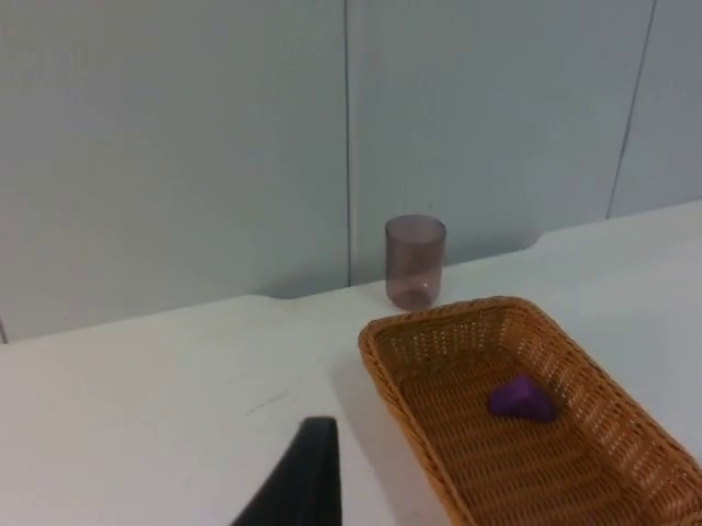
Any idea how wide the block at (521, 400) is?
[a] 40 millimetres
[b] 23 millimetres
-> [a] 40 millimetres
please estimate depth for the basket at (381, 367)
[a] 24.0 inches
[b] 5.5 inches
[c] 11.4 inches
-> [a] 24.0 inches
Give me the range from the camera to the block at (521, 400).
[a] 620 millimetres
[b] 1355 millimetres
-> [a] 620 millimetres
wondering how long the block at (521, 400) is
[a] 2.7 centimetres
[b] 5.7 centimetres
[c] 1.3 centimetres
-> [b] 5.7 centimetres
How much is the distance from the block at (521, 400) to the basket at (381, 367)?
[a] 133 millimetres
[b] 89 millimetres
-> [a] 133 millimetres
